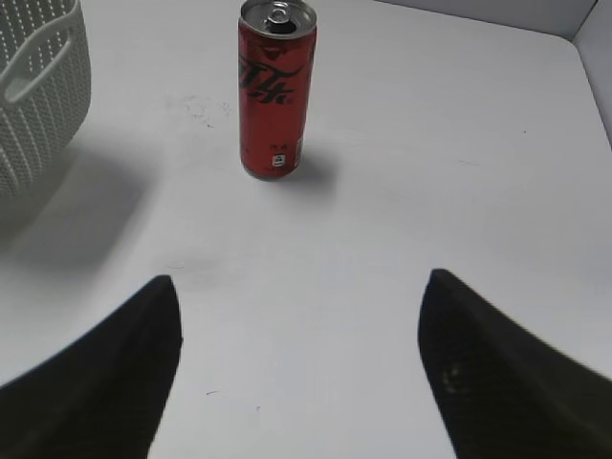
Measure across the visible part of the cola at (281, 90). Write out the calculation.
Physical span ≈ 5.3 cm
Edge pixels: (238, 90), (309, 90)
Apparent span = 309 - 238 = 71 px
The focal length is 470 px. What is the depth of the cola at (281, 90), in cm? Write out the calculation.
Depth = focal length * physical span / apparent span = 470 * 5.3 / 71 = 35.1 cm
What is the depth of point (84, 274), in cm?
34.1
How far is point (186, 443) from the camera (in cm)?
28.1
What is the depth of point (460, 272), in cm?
37.6
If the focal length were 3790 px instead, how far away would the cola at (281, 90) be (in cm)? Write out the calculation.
Depth = focal length * physical span / apparent span = 3790 * 5.3 / 71 = 282.9 cm
